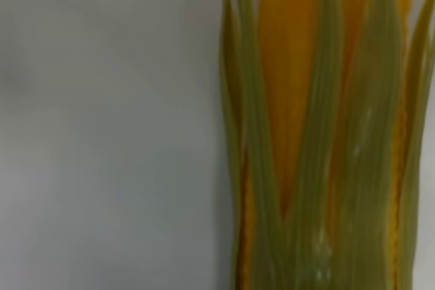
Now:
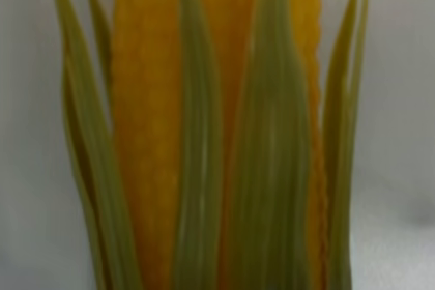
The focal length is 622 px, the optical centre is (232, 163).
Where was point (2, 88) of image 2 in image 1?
[178, 51]
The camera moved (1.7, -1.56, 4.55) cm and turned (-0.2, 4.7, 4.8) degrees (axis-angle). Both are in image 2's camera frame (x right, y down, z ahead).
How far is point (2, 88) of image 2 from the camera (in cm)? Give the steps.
Same point in image 1: (178, 51)
Lens distortion: small
With the camera's turn undone = (178, 51) rotated by (0.2, -4.7, -4.8) degrees = (117, 55)
Parallax in x = 117 - 2 = 115 px
Pixels from centre = 117 - 232 = -115 px
Depth = (focal length * move right - pixels from centre * move ahead) / parallax = (622 * 1.7 - (-115) * 4.55) / 115 = (1057.4 - (-523.25)) / 115 = 1580.65 / 115 = 13.7 cm
